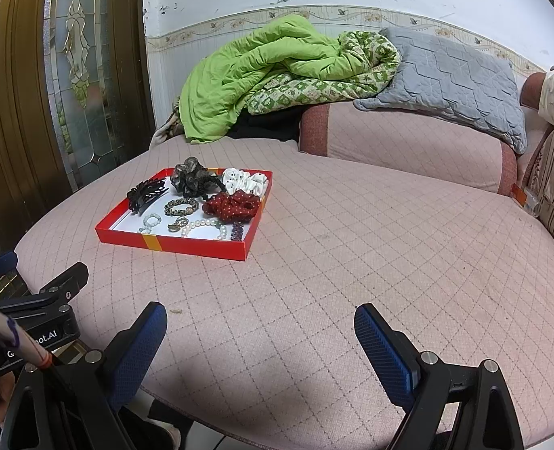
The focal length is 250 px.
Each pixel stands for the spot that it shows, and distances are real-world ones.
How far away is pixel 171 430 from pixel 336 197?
604mm

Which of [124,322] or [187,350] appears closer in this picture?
[187,350]

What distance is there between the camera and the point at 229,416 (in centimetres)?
16.2

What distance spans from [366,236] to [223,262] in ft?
0.743

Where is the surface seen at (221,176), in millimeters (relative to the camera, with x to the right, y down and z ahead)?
(-110, -97, 485)

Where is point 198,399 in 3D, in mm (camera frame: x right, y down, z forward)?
(-67, 155, 173)

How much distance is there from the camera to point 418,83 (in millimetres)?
595

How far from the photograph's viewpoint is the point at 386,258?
0.337 meters

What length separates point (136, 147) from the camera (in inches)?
44.34

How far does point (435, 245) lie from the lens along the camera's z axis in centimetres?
36.5

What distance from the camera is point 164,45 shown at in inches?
39.13

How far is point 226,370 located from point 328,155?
70.5 centimetres

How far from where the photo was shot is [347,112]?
27.92 inches

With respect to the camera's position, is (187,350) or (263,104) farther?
(263,104)

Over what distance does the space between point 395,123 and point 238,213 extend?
0.602 meters

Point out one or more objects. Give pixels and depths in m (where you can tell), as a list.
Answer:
- green quilt (265, 66): 0.760 m
- grey pillow (451, 78)

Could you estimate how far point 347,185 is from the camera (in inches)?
21.52

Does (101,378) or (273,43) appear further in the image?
(273,43)
